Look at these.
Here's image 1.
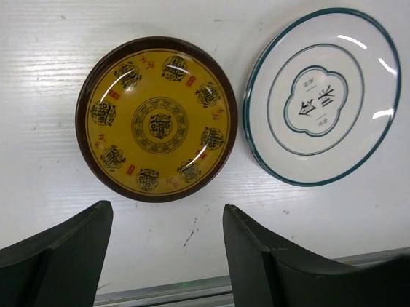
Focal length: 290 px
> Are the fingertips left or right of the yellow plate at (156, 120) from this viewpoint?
right
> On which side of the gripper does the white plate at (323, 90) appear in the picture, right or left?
right
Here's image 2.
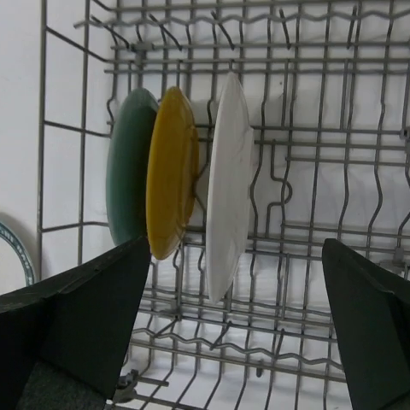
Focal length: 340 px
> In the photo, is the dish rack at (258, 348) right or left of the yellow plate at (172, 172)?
right
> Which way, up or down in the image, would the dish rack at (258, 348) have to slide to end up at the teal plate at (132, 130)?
up
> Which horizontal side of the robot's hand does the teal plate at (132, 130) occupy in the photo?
left
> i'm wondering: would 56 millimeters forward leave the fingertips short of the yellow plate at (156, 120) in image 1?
yes
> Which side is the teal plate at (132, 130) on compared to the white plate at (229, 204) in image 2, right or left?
left
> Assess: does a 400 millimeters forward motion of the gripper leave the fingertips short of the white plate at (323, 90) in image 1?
no
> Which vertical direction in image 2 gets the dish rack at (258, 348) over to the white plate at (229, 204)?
up
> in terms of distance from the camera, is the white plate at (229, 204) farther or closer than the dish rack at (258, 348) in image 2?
closer
